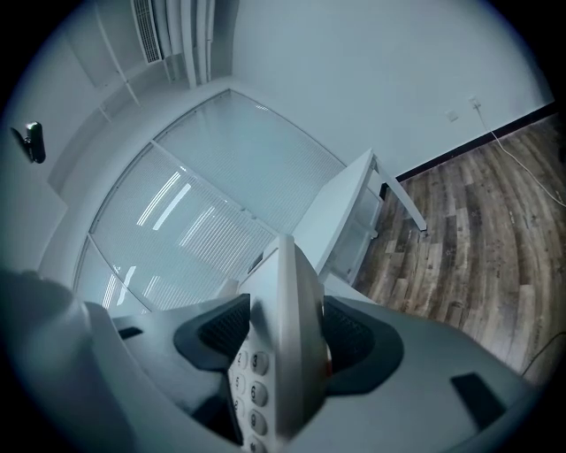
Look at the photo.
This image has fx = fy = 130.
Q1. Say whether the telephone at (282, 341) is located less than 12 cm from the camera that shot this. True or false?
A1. True

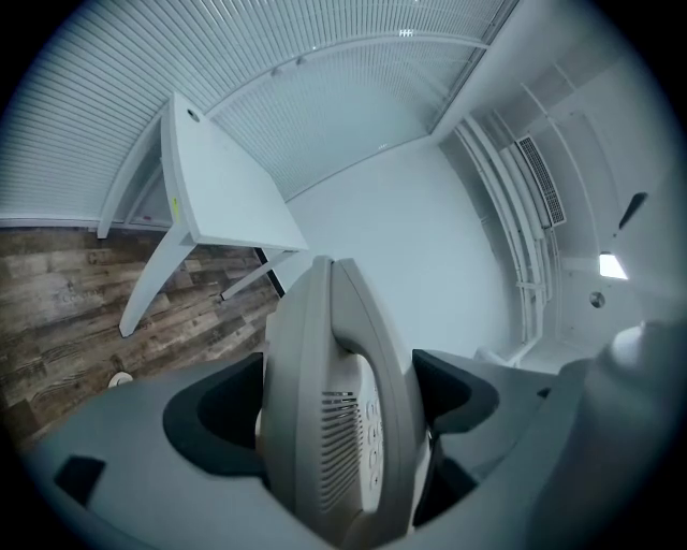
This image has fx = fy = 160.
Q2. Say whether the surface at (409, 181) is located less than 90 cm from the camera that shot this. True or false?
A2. False

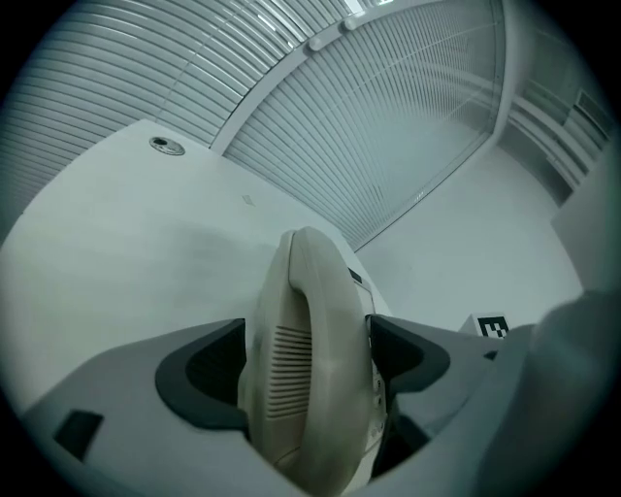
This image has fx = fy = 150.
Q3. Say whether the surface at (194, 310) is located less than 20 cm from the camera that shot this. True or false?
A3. True

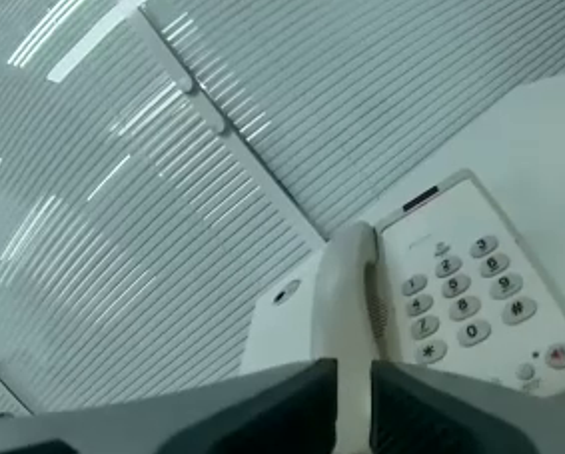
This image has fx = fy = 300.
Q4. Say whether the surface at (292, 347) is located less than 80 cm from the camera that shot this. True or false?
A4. True

